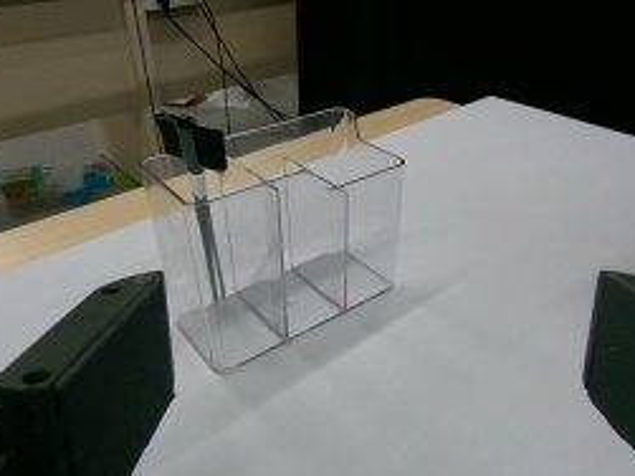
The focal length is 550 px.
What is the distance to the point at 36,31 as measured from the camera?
1459 mm

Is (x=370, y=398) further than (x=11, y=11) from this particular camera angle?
No

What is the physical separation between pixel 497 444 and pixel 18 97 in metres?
1.603

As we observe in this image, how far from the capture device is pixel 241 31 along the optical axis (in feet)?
5.790

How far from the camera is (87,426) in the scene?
6.9cm

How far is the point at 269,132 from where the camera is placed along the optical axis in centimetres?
31.3

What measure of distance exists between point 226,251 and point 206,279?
1.6 centimetres

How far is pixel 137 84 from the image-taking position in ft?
5.484

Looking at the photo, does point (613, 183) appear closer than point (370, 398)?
No

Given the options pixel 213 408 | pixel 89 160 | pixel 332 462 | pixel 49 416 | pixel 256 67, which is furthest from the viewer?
pixel 89 160

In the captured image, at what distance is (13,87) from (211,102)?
42.58 inches

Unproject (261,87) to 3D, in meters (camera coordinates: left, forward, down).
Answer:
(0.225, 2.295, -0.616)

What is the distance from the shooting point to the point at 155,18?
5.254 feet

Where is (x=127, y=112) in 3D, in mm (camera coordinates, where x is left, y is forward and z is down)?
(572, 1698, -377)

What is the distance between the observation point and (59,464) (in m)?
0.065

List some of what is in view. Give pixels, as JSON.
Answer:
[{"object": "clear plastic organizer", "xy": [277, 241]}, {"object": "dark thin pen", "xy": [203, 201]}]

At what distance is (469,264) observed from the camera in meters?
0.369

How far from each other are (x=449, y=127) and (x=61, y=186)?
5.690 feet
